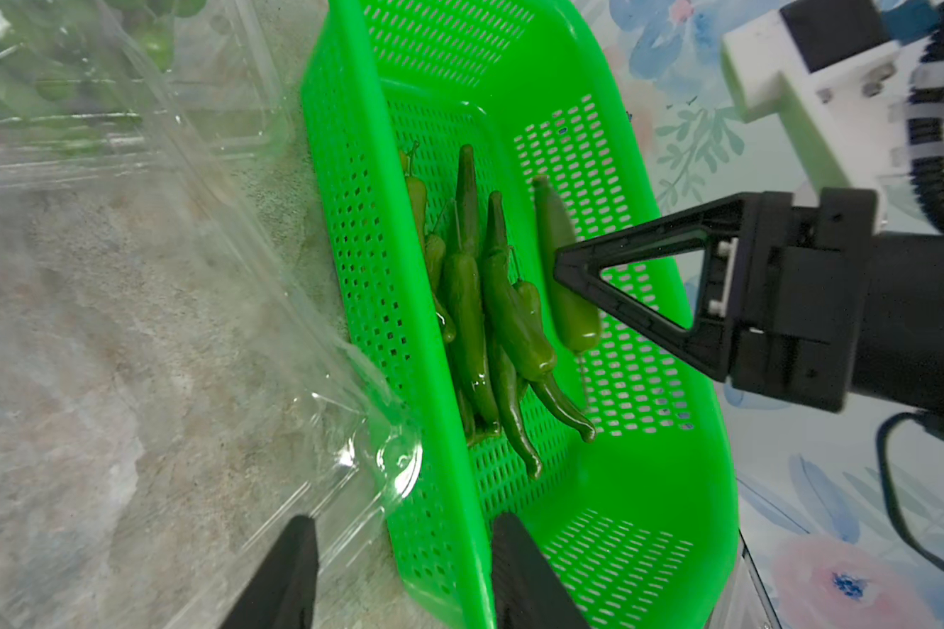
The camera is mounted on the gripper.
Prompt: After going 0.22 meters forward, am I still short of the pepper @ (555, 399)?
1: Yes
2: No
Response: 2

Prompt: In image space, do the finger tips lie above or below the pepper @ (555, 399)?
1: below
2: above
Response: 1

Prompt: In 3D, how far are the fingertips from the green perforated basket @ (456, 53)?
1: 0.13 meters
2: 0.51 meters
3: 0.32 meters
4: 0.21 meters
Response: 3

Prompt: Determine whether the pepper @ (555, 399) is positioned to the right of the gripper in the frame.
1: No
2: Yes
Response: 2

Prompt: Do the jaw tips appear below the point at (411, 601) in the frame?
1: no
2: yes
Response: 1

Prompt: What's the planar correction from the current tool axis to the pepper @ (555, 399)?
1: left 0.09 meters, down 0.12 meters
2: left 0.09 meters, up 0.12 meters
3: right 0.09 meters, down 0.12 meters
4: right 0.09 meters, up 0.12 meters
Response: 3

